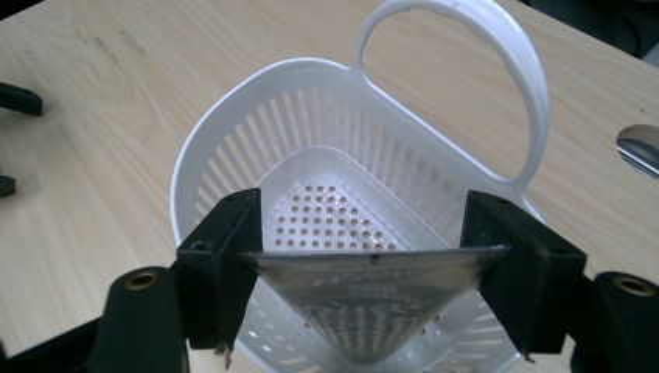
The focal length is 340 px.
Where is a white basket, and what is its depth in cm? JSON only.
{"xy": [364, 179], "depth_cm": 22.6}
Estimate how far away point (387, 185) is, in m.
0.209
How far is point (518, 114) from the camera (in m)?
0.272
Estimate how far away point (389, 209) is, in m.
0.221
